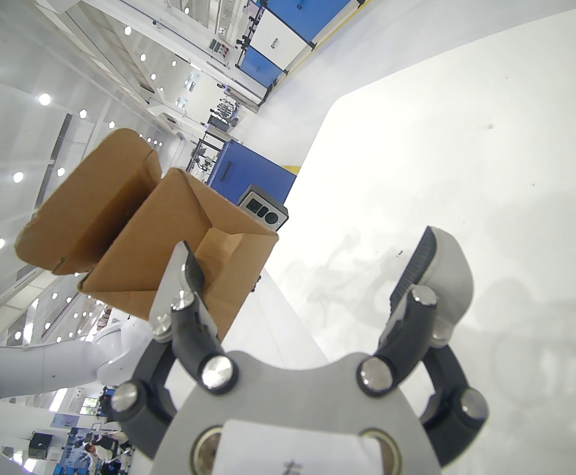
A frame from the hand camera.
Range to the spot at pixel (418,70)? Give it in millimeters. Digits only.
441
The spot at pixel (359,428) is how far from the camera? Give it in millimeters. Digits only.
48
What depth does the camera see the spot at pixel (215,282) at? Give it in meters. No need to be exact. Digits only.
0.14
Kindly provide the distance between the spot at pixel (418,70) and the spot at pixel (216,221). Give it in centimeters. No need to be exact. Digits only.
54
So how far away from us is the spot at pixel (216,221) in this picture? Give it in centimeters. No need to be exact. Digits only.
15
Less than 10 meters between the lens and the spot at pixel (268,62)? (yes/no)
Yes.
